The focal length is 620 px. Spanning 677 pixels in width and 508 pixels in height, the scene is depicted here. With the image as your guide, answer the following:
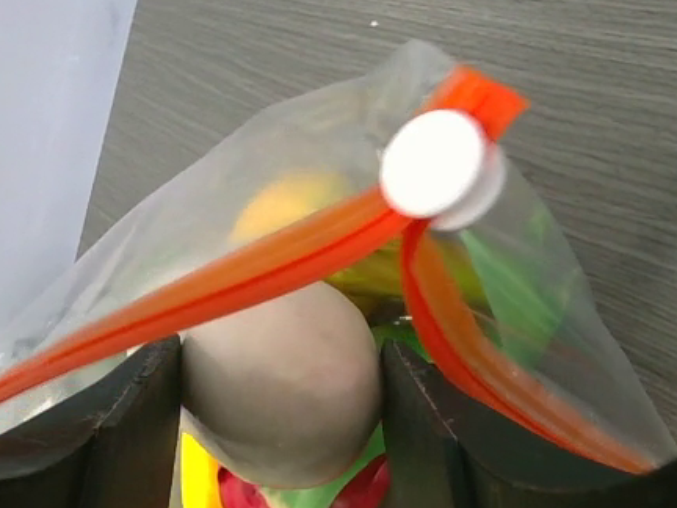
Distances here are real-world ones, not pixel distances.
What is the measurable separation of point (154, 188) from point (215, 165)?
79 millimetres

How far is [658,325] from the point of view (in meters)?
0.21

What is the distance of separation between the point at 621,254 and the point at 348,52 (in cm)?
16.6

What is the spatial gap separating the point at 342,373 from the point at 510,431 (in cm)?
4.6

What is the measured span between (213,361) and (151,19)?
15.16 inches

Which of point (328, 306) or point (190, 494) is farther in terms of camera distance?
point (190, 494)

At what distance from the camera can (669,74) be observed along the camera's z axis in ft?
0.70

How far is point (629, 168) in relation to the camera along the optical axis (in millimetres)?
220

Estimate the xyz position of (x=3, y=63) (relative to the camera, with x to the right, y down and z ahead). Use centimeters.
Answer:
(-26.8, -15.3, 47.9)

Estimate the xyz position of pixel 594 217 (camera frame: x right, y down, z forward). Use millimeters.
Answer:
(91, -13, 226)

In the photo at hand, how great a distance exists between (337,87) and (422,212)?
0.746ft

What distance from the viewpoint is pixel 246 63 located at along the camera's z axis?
366 mm

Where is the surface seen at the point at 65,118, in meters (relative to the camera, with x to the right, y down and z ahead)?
(-0.240, -0.119, 0.528)

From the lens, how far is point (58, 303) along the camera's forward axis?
564 mm

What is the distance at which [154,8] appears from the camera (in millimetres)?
443

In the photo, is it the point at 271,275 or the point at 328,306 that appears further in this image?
the point at 328,306

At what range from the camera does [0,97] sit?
486 millimetres

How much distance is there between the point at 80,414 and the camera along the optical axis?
0.09m

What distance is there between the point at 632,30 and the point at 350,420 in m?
0.18

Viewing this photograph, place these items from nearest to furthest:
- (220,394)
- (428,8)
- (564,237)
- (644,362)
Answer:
1. (220,394)
2. (644,362)
3. (564,237)
4. (428,8)

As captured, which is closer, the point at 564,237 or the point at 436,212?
the point at 436,212

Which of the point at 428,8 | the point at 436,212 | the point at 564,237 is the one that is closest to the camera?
the point at 436,212

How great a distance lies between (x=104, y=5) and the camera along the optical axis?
514 millimetres
